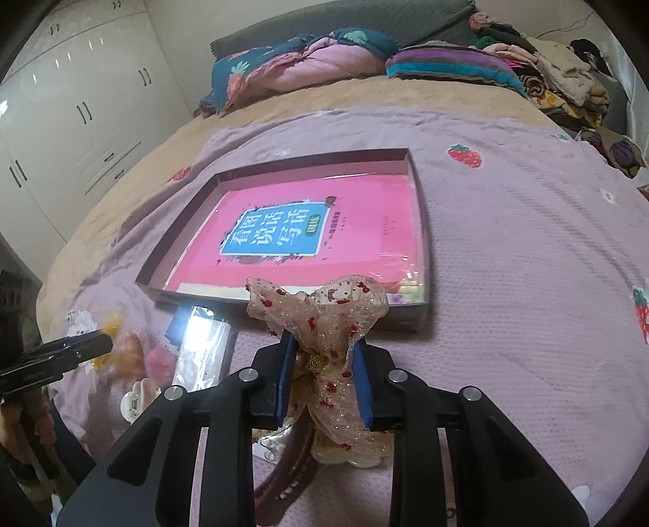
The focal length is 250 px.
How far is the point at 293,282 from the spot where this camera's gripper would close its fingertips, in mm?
104

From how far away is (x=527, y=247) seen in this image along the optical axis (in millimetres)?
181

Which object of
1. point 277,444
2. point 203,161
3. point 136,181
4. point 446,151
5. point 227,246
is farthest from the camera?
point 136,181

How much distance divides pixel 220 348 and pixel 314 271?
10.8cm

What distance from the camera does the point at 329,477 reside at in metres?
0.117

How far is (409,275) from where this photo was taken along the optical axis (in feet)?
0.660

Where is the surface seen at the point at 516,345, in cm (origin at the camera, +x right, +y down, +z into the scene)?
(14.3, 5.8, 13.5)

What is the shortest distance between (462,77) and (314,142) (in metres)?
0.823

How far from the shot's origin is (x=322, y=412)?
0.101 meters

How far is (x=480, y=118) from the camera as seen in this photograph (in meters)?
0.390

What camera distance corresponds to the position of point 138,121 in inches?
62.28

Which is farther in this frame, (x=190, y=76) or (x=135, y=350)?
(x=190, y=76)

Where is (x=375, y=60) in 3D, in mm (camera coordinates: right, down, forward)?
(248, -963, 847)

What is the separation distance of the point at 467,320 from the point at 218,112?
1.426 m

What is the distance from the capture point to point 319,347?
103 millimetres

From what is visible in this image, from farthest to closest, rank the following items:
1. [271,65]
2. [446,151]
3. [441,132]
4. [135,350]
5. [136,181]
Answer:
1. [271,65]
2. [136,181]
3. [441,132]
4. [446,151]
5. [135,350]

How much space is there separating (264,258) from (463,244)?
0.199 metres

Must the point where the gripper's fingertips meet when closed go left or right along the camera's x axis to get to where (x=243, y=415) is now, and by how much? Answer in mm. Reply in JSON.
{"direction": "left", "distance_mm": 23}

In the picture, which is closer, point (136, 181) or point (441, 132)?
point (441, 132)

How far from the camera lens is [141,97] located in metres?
1.504

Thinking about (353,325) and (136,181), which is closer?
(353,325)

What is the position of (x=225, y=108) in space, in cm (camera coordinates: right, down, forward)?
(-51.3, -83.8, 105.7)

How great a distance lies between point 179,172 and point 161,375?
46.3cm

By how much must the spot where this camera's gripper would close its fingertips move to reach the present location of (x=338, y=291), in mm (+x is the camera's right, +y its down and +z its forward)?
(7, -23, 2)

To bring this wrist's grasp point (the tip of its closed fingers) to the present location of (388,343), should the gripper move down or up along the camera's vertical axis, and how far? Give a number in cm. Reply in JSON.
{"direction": "down", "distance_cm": 2.0}

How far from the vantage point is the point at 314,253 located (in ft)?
0.794

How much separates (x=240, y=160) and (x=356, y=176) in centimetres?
25.3
